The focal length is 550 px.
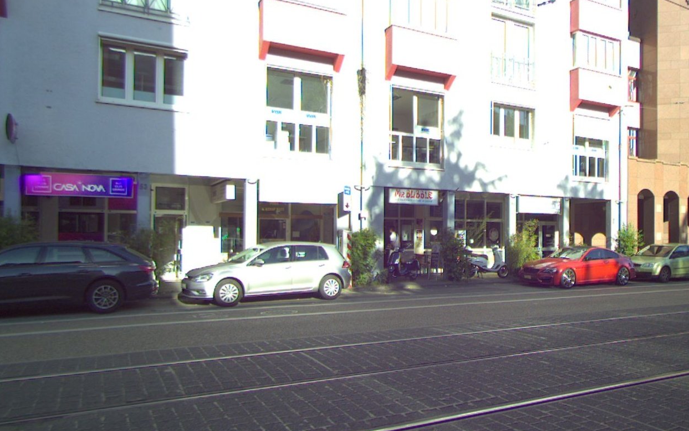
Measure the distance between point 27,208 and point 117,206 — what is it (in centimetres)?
226

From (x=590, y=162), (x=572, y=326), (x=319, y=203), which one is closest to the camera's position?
(x=572, y=326)

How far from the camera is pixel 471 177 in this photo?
19269mm

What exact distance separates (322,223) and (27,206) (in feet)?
29.1

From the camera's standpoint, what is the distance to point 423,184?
18486 millimetres

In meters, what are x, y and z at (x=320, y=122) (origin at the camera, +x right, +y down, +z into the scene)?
(-0.69, -2.78, 17.25)

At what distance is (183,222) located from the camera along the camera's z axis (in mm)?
18417

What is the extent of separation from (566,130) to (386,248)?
872cm

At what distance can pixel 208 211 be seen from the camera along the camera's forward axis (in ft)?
61.1

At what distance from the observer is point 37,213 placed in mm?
16815

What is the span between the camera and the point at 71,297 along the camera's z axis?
39.4ft

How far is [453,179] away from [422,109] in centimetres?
386

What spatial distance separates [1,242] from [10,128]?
2620 mm

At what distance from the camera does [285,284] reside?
13.9 m

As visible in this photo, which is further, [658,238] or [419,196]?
[658,238]

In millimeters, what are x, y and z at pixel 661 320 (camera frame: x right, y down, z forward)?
(5439, 1744, 8783)

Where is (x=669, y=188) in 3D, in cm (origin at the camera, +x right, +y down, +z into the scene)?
(1516, -121, 2390)

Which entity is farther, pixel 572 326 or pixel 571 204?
pixel 571 204

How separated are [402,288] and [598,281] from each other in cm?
772

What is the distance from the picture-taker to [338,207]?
679 inches

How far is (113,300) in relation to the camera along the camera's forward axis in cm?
1229

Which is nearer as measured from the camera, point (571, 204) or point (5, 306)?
point (5, 306)

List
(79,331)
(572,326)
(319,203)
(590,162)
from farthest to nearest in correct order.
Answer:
(590,162)
(319,203)
(79,331)
(572,326)
